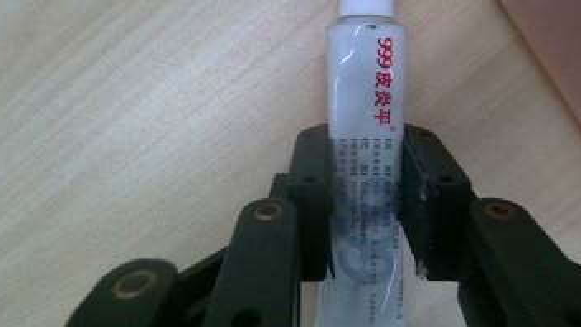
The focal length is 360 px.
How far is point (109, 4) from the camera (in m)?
0.108
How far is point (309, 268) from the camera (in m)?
0.078
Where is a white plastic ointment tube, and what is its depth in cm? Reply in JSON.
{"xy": [360, 301], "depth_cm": 9.6}
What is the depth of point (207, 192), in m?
0.115
